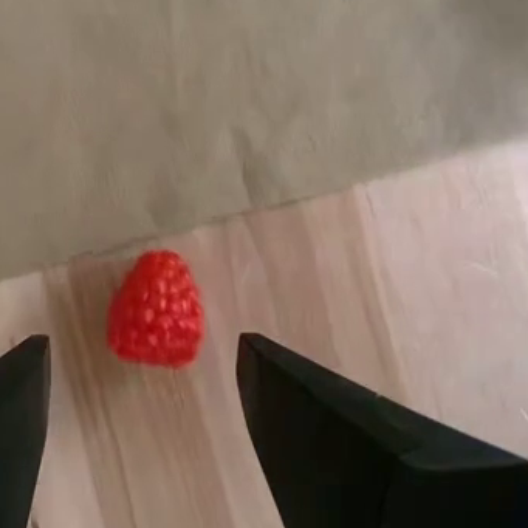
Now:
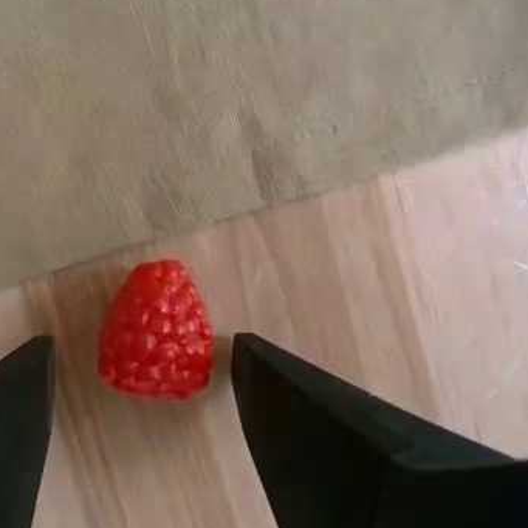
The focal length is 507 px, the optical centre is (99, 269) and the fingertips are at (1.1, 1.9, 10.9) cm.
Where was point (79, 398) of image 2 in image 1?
[89, 367]
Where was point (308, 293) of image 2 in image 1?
[290, 285]
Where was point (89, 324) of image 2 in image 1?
[99, 302]
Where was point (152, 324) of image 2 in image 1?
[151, 301]
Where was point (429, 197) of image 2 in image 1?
[396, 206]
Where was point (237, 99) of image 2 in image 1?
[230, 117]
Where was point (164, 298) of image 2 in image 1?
[163, 281]
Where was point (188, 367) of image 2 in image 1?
[179, 337]
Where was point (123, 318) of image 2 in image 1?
[127, 297]
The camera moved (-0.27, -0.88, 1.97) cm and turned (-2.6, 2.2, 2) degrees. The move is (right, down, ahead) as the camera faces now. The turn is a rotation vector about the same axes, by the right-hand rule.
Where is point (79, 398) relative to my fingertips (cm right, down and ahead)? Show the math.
In image 1: (89, 367)
Lens distortion: small
With the camera's turn undone = (89, 367) rotated by (2.6, -2.2, -2) degrees = (73, 344)
Parallax in y = 344 - 398 = -54 px
Pixels from centre = 344 - 269 = 75 px
Depth = (focal length * move down - pixels from centre * move ahead) / parallax = (507 * (-0.88) - 75 * 1.97) / (-54) = (-446.16 - 147.75) / (-54) = -593.91 / (-54) = 11.0 cm
Right of the camera = (x - centre x) * depth / focal length = (79 - 99) * 11.0 / 507 = -0.4 cm
Down from the camera = (y - centre y) * depth / focal length = (398 - 269) * 11.0 / 507 = 2.8 cm
Offset = (right, down, depth) - fingertips = (-0.4, 2.8, 11.0) - (1.1, 1.9, 10.9) = (-1.5, 0.9, 0.1) cm
Is that point where the fingertips would close? yes
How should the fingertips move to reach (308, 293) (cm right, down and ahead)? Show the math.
In image 1: (290, 285)
Lens distortion: small
With the camera's turn undone = (290, 285) rotated by (2.6, -2.2, -2) degrees = (268, 256)
Parallax in x = 268 - 308 = -40 px
Pixels from centre = 268 - 99 = 169 px
Depth = (focal length * move right - pixels from centre * move ahead) / parallax = (507 * (-0.27) - 169 * 1.97) / (-40) = (-136.89 - 332.93) / (-40) = -469.82 / (-40) = 11.7 cm
Right of the camera = (x - centre x) * depth / focal length = (308 - 99) * 11.7 / 507 = 4.8 cm
Down from the camera = (y - centre y) * depth / focal length = (293 - 269) * 11.7 / 507 = 0.6 cm
Offset = (right, down, depth) - fingertips = (4.8, 0.6, 11.7) - (1.1, 1.9, 10.9) = (3.7, -1.3, 0.8) cm
Is that point where the fingertips would close? maybe
